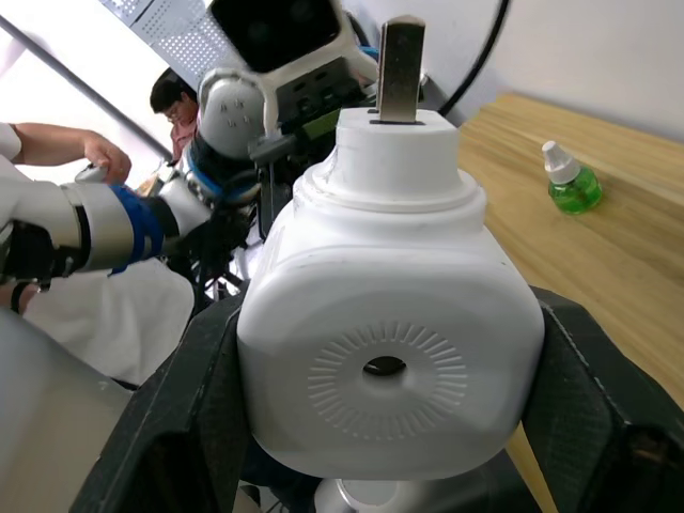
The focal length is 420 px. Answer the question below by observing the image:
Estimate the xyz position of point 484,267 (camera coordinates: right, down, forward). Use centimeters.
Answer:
(2.3, 0.2, 6.9)

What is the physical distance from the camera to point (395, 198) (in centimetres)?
7.1

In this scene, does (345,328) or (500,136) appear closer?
(345,328)

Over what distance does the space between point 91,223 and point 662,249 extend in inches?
17.92

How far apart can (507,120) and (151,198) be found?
526mm

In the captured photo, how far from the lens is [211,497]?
0.205 feet

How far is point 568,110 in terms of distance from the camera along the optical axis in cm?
56.1

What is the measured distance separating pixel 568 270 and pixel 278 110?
1.097ft

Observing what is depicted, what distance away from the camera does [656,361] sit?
302 millimetres

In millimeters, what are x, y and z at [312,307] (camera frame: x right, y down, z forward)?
(-5, 9, 70)

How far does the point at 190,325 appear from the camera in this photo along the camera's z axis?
7.8 cm

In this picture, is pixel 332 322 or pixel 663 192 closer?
pixel 332 322

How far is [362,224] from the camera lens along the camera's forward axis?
7.1cm

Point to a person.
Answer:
[176,107]

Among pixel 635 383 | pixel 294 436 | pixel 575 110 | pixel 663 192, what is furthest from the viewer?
pixel 575 110

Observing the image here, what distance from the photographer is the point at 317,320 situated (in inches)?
2.79

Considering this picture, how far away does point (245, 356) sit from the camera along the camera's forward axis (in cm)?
7.5

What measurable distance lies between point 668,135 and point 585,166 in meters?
0.09
